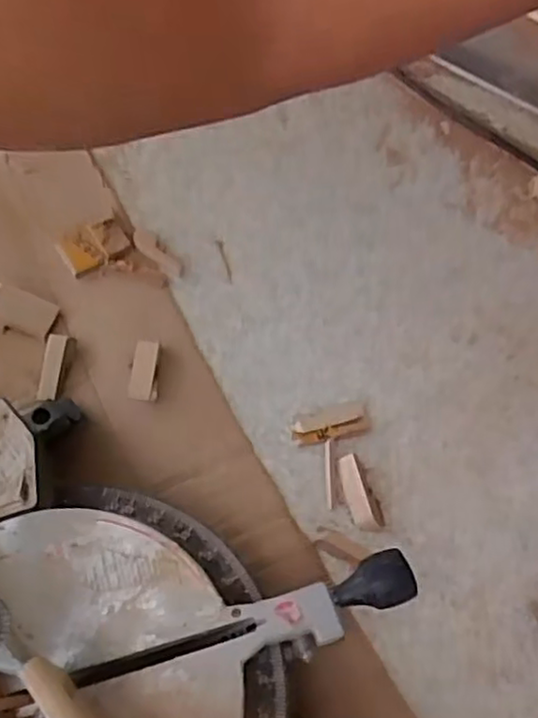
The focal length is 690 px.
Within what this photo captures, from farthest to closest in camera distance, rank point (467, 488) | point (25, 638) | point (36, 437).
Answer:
point (467, 488)
point (36, 437)
point (25, 638)

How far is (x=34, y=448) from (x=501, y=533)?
1.297 feet

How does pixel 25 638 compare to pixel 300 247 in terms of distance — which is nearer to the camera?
pixel 25 638

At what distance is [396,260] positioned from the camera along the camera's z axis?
75.5 cm

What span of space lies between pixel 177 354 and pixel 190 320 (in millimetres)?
46

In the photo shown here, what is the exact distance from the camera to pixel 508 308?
72.6 cm

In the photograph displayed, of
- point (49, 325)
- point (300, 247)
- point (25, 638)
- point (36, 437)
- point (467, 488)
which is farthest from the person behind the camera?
point (300, 247)

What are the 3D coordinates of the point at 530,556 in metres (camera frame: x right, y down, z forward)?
(0.217, 0.166, 0.578)

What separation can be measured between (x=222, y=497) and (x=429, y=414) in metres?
0.209

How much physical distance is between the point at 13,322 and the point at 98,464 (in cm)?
18.2

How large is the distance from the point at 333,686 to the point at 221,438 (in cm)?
23.3

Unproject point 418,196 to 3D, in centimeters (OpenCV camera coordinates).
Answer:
(16.2, -17.5, 79.8)

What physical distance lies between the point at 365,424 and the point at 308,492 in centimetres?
8.4

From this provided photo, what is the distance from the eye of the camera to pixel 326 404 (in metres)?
0.652

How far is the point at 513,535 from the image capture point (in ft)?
1.931

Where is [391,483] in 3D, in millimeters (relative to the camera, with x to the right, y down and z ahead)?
(108, 112, 616)

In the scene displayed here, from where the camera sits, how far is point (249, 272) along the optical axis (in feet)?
2.405

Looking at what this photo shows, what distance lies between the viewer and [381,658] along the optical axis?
20.75 inches

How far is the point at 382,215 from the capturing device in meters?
0.779

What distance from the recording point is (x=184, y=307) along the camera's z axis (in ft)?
2.318

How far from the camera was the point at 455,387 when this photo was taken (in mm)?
673

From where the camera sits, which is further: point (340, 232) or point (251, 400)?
point (340, 232)

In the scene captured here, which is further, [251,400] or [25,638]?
[251,400]
